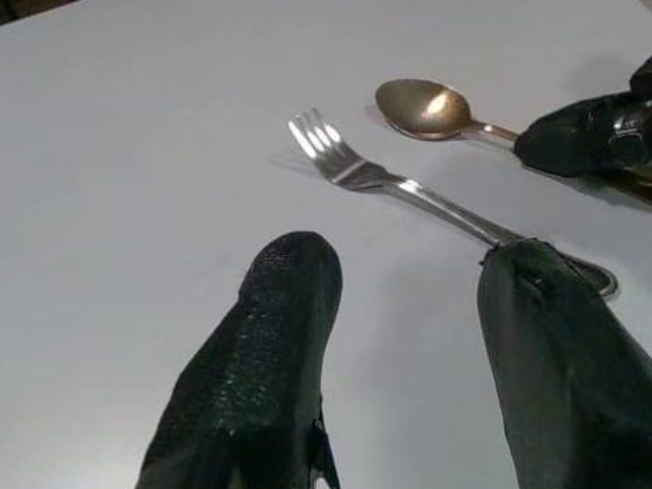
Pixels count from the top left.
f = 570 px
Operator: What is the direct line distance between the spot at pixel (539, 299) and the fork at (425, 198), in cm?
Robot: roughly 20.7 cm
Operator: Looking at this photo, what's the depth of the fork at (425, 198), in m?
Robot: Its depth is about 0.277 m.
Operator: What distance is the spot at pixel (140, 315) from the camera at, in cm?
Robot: Roughly 25.0 cm.
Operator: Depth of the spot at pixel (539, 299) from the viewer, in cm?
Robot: Estimated at 7.4 cm.
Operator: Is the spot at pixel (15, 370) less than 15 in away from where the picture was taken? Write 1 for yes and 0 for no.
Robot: 1
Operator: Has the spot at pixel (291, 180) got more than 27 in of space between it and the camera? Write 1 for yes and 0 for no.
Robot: 0
